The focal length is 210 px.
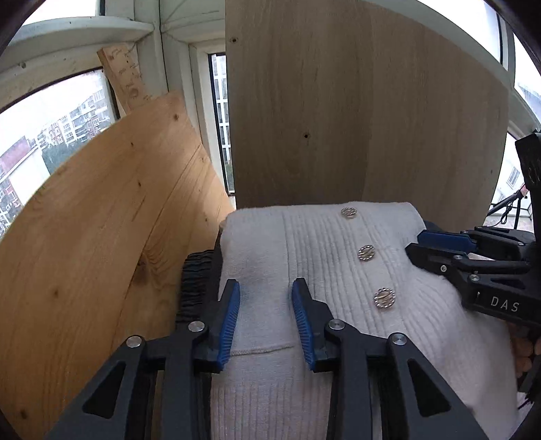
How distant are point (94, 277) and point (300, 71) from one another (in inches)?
10.52

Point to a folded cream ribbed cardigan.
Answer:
(323, 258)

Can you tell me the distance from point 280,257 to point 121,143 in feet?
0.519

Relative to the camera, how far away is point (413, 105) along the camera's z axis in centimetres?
20.2

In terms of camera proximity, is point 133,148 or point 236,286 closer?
point 236,286

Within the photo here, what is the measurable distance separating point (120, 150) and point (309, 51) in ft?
0.712

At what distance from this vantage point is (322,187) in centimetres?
26.7

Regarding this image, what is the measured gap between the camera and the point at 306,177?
0.260 metres

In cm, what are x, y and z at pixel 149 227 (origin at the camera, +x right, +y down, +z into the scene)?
(-10.0, 0.5, 15.5)

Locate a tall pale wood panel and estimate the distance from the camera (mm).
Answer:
(365, 110), 214 mm

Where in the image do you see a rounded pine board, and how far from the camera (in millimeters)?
[96, 220], 106 millimeters

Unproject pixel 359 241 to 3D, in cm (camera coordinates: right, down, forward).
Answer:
(6.2, 1.4, 13.9)

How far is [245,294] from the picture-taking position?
0.381ft

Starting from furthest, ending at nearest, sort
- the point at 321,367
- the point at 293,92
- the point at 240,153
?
1. the point at 240,153
2. the point at 293,92
3. the point at 321,367

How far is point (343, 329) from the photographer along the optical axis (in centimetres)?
7.4

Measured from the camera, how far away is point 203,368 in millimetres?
63

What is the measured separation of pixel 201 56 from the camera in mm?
197

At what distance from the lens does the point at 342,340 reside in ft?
0.222

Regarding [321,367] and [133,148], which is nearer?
[321,367]

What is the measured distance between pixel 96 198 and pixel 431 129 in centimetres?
38.2
